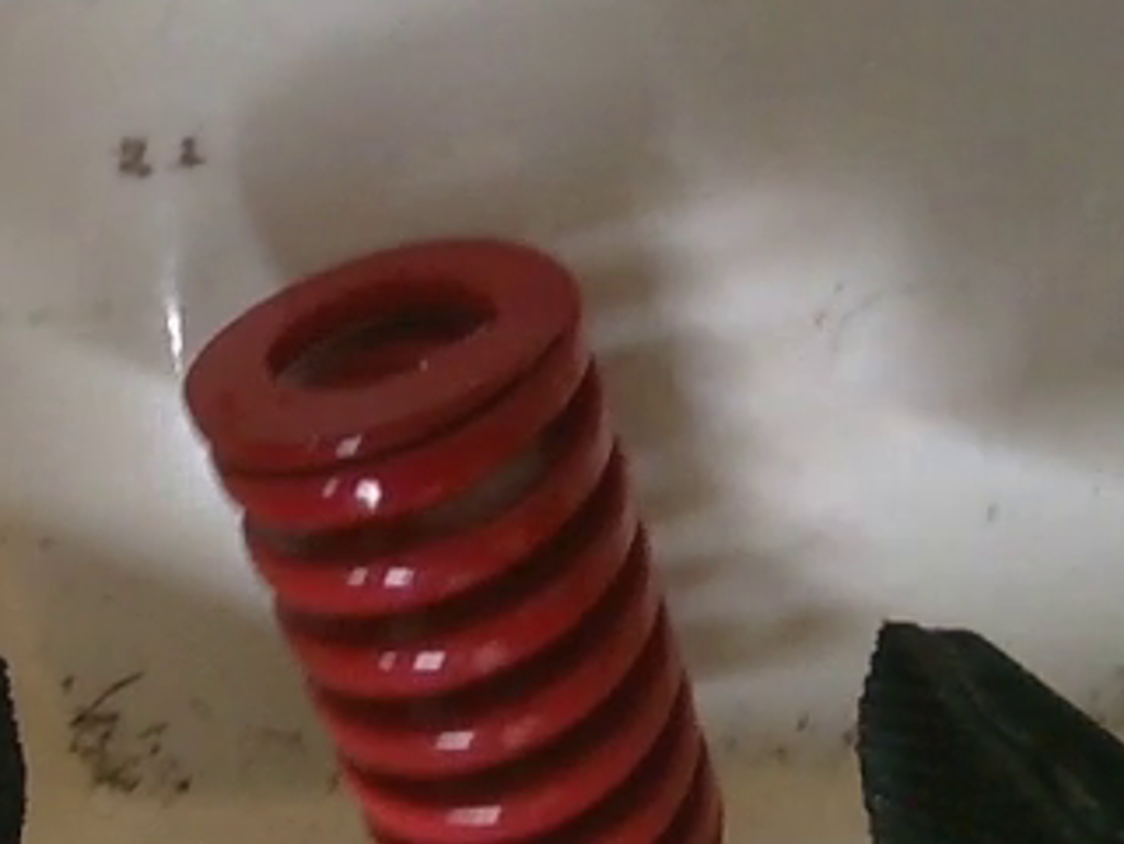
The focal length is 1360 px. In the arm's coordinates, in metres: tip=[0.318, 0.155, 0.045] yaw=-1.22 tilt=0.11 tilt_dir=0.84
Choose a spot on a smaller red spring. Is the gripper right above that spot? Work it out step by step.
Smaller red spring: pixel (400, 414)
Going straight down, the gripper lands at: (416, 712)
Error right in the picture ≈ -0.001 m
Error up in the picture ≈ 0.022 m
Picture right, in the arm's axes = (cos(yaw), sin(yaw)) = (cos(-1.22), sin(-1.22)) = (0.344, -0.939)
Picture up, in the arm's axes = (-sin(yaw), cos(yaw)) = (0.939, 0.344)
Move = error right × picture right + error up × picture up = -0.001 × (0.344, -0.939) + 0.022 × (0.939, 0.344) = (0.020, 0.009) m
Goal = tip + move = (0.318, 0.155) + (0.020, 0.009) = (0.338, 0.164) m
Distance to move = √(0.020² + 0.009²) = 0.022 m
Lined up (within 0.02 m)? 0.022 ≥ 0.02, so no
